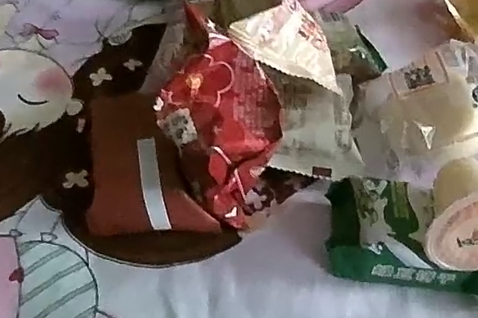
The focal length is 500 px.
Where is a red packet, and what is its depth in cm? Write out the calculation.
Pixel: (218, 107)
Endpoints: (156, 100), (280, 137)
Apparent size = √((280 − 156)² + (137 − 100)²) = 129 px
Real size ≈ 5.3 cm
Distance = focal length × real size ÷ apparent size = 500 × 5.3 ÷ 129 = 20.5 cm
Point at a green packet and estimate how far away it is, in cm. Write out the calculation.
Pixel: (378, 219)
Endpoints: (403, 285), (421, 189)
Apparent size = √((421 − 403)² + (285 − 189)²) = 98 px
Real size ≈ 4.4 cm
Distance = focal length × real size ÷ apparent size = 500 × 4.4 ÷ 98 = 22.4 cm
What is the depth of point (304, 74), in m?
0.234
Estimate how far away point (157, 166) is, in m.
0.221
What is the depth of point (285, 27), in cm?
22.3
